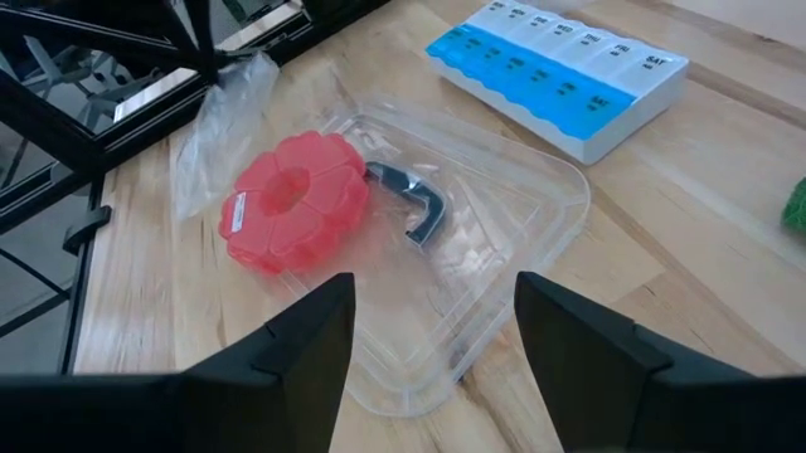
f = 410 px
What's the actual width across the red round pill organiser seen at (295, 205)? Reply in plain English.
Roughly 12.2 centimetres.
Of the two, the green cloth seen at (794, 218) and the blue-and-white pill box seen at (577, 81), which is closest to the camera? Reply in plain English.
The nearer one is the green cloth.
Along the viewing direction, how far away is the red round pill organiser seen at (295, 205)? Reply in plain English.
Its depth is about 30.6 centimetres.
